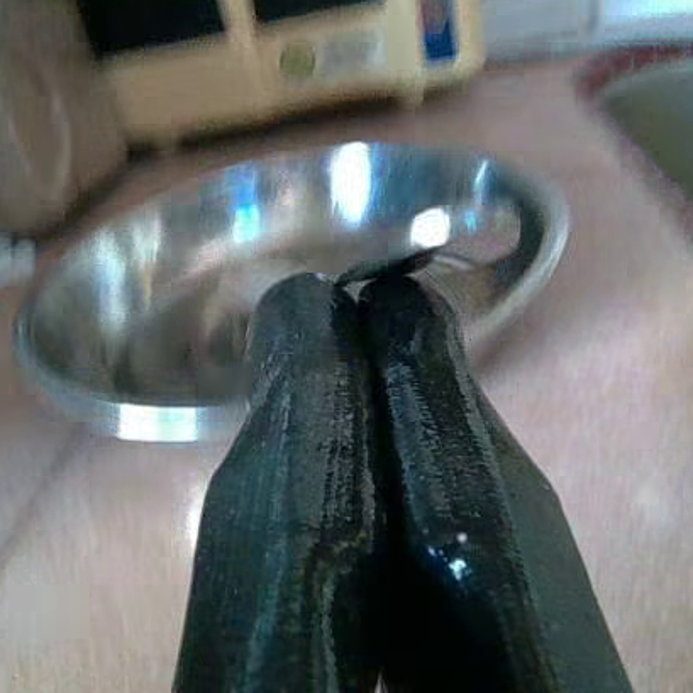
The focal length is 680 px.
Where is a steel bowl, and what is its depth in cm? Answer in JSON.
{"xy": [131, 329], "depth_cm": 21.6}
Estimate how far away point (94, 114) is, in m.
0.36
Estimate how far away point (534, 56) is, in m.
0.45
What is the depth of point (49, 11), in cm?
32.9
